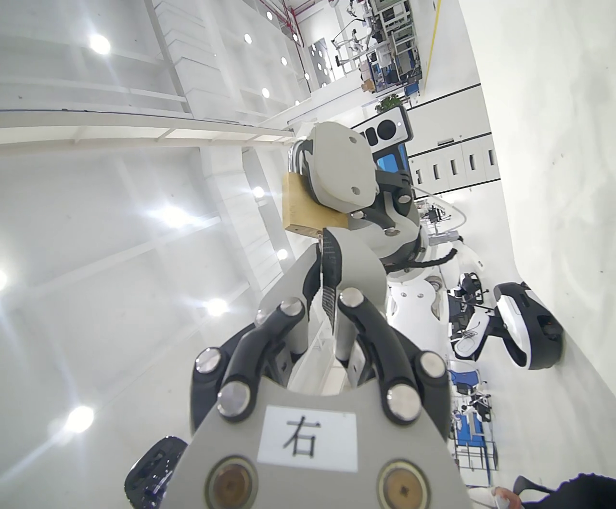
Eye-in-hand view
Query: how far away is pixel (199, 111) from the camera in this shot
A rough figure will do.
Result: roughly 3.6m
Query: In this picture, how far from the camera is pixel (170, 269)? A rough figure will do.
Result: roughly 3.0m
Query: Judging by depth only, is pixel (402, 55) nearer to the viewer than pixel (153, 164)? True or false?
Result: false
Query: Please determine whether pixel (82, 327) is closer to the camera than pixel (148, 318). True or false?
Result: true
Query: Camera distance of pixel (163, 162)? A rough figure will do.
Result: roughly 3.1m
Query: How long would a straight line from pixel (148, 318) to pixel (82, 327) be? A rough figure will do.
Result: roughly 0.7m
